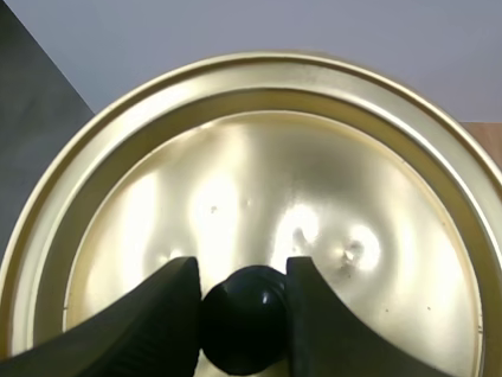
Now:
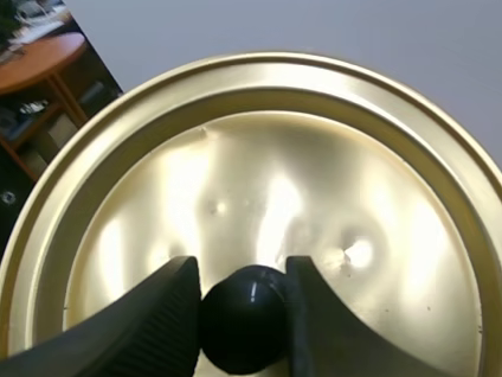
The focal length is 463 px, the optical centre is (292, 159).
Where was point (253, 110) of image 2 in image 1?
moved
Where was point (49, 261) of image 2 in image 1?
moved
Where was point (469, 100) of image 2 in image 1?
out of view
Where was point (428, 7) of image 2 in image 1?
out of view
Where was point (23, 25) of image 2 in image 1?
out of view
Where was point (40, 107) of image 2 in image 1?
out of view
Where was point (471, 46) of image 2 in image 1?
out of view
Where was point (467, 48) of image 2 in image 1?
out of view
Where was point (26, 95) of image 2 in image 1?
out of view
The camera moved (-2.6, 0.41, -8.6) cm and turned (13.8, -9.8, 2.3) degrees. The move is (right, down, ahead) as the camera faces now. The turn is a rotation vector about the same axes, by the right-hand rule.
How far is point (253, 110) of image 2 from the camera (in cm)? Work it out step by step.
Same point in image 1: it moved, so can't triangulate
Estimated depth ≈ 15.4 cm
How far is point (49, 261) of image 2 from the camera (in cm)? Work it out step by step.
Same point in image 1: it moved, so can't triangulate
Estimated depth ≈ 14.3 cm
